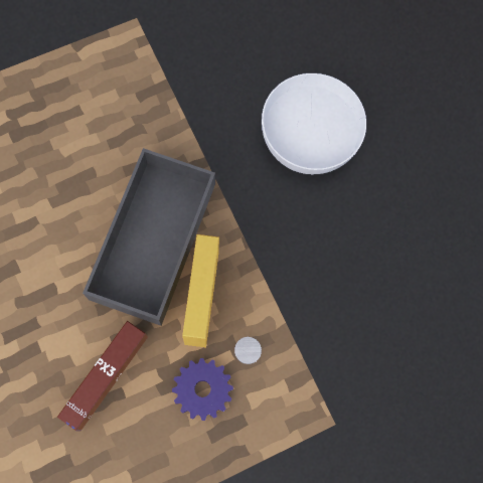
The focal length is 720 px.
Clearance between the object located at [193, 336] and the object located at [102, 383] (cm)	3.3 cm
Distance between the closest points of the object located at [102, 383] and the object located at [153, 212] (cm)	0.8 cm
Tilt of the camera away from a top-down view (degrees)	15°
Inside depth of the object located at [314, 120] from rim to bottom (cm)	1.9 cm
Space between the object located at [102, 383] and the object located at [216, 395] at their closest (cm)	4.0 cm
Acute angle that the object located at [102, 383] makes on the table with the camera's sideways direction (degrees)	56°
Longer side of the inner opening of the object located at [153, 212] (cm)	13.7 cm
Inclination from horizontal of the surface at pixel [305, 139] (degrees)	0°
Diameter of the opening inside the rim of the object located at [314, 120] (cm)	9.6 cm
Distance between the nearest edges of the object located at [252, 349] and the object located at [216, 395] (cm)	1.4 cm
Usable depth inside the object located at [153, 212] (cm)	2.9 cm
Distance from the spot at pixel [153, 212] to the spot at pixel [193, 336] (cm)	14.1 cm
